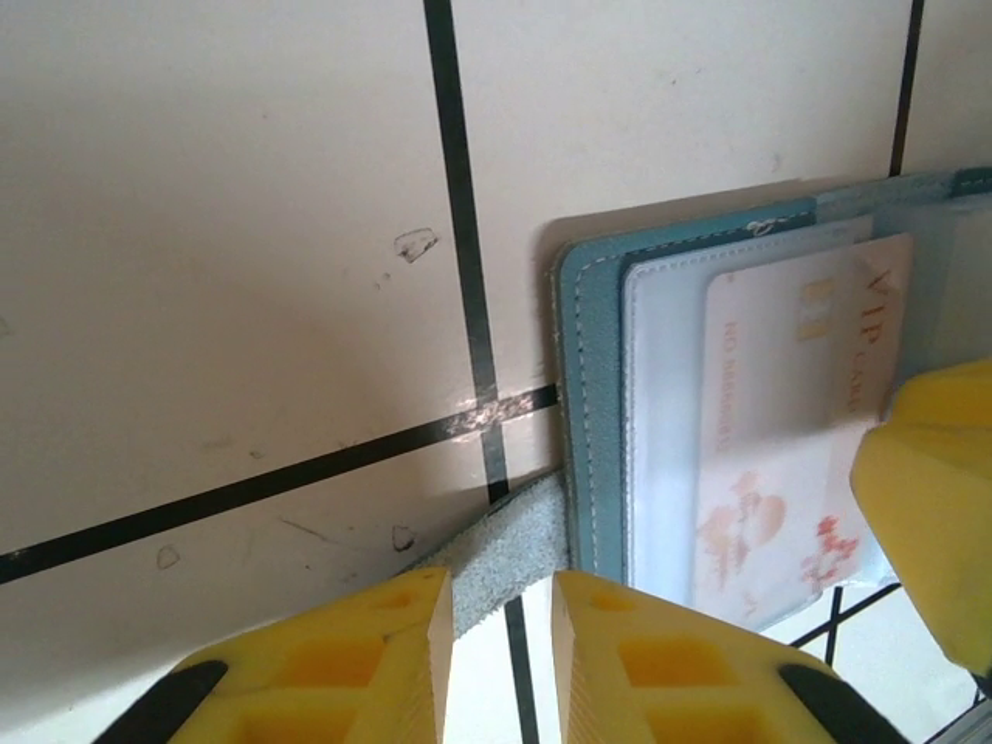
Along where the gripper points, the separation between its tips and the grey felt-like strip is 1.6cm.
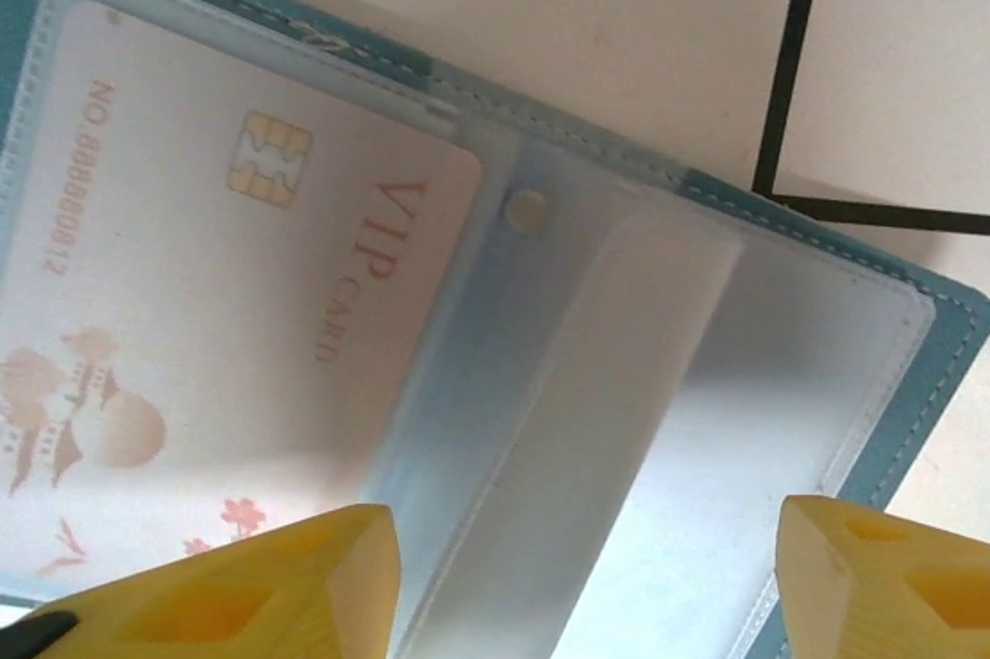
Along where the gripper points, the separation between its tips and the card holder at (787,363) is 3.6cm.
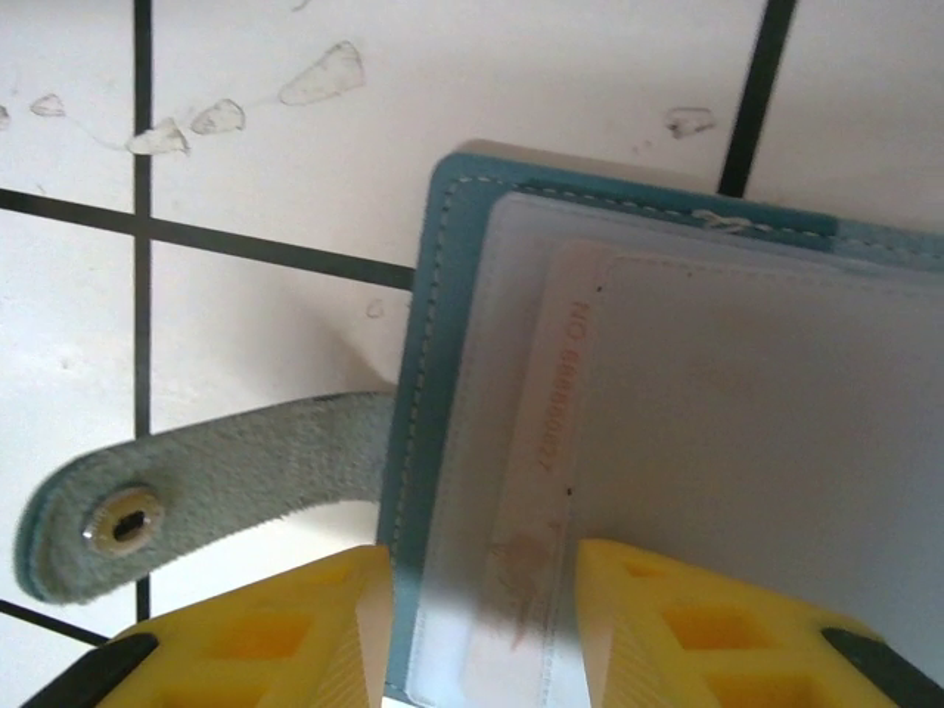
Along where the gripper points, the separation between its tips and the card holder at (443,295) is 2.0cm.
